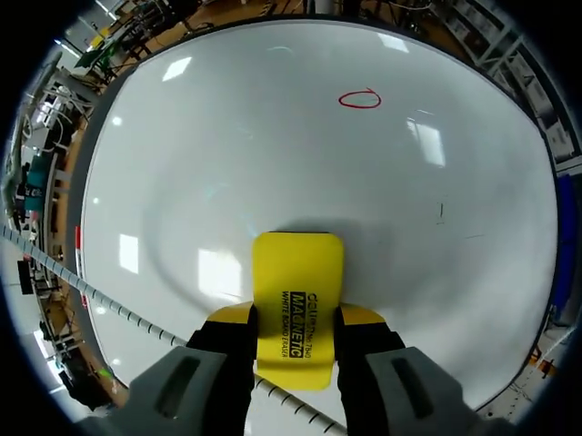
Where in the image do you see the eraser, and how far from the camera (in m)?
[299,282], 0.089 m

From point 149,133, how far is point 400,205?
0.818ft

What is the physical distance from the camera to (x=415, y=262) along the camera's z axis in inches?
4.65

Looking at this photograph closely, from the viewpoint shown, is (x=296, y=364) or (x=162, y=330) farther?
(x=162, y=330)

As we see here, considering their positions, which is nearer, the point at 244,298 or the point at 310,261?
the point at 310,261

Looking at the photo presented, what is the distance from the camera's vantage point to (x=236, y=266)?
0.423ft

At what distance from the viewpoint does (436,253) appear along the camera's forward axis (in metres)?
0.117

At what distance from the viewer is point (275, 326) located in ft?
0.288

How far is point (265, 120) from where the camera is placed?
0.134 m

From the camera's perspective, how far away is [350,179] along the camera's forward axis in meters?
0.126

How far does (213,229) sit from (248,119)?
91 millimetres

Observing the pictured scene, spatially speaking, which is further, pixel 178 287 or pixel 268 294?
pixel 178 287

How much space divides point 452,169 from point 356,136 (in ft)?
0.299

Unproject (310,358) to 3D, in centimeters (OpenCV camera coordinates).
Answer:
(0.8, 7.6, 8.7)

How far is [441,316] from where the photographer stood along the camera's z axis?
112 mm

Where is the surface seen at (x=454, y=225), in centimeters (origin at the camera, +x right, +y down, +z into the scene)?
(12.8, 0.3, 11.6)

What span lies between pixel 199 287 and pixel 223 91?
175 millimetres

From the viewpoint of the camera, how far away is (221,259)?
13.0 centimetres
